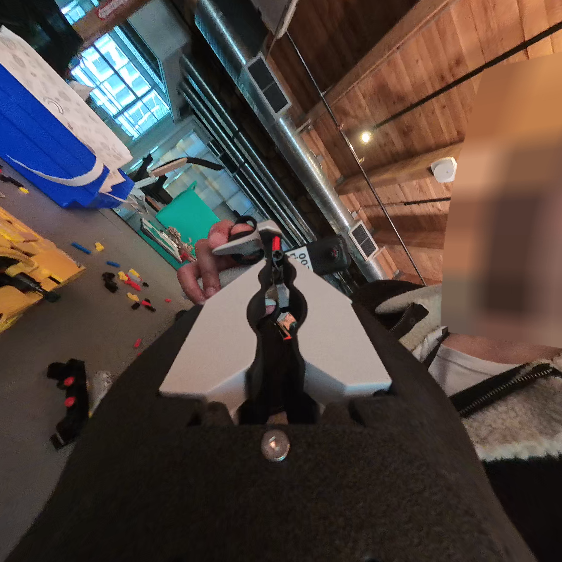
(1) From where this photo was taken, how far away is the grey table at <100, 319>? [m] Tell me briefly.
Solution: Looks like 0.25 m.
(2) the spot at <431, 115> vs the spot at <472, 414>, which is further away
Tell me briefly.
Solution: The spot at <431, 115>, I'd say.
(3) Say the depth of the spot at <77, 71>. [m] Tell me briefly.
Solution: Roughly 4.56 m from the viewpoint.
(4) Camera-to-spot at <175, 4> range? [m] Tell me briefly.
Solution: Approximately 3.87 m.
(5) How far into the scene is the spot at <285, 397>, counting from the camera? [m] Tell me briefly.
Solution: Depth: 0.35 m.
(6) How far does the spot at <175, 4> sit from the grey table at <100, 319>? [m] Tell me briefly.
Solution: approx 6.03 m
